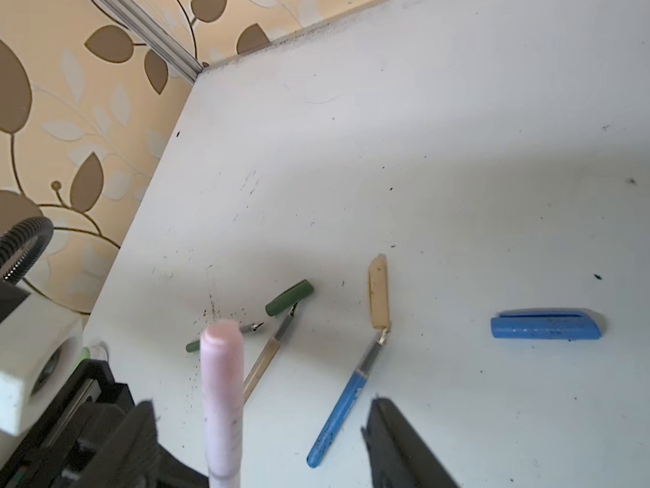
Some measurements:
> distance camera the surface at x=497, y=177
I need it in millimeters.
344 mm
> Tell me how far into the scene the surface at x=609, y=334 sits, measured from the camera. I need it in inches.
10.7 in
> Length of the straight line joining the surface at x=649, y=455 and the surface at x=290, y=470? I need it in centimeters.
23.6 cm
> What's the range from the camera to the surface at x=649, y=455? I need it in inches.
9.7 in
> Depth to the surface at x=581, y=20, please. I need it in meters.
0.356 m
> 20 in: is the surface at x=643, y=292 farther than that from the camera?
no
